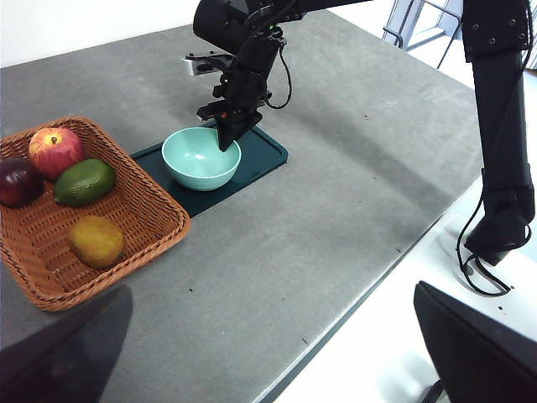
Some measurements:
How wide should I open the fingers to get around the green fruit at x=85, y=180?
0.055 m

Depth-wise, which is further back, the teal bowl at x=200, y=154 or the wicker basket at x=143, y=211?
The teal bowl

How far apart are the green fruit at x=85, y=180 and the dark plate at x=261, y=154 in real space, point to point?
0.298 m

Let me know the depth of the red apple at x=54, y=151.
0.524 m

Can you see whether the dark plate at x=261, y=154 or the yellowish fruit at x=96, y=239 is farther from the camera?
The dark plate

